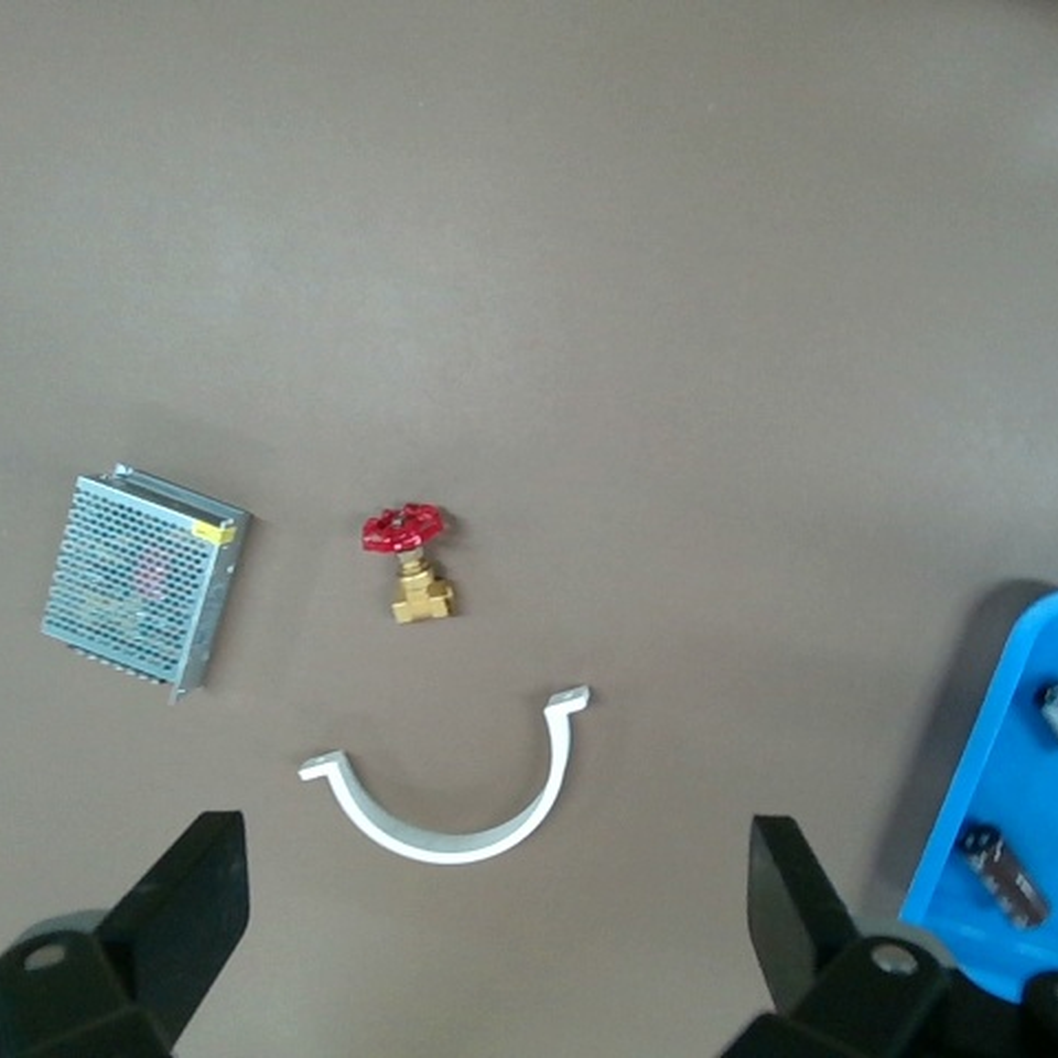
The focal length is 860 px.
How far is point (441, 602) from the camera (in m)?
0.540
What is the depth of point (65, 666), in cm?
59.6
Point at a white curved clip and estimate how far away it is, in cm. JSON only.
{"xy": [404, 838], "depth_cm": 57.5}
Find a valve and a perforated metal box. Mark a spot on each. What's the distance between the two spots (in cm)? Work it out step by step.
Valve: at (400, 530), depth ≈ 52.0 cm
Perforated metal box: at (150, 549), depth ≈ 54.3 cm
Gap across the image ≈ 16.4 cm
Depth gap = 54.3 − 52.0 = 2.3 cm
Total distance = √(gap across the image² + depth gap²) = √(16.4² + 2.3²) = 16.6 cm
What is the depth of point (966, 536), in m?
0.527
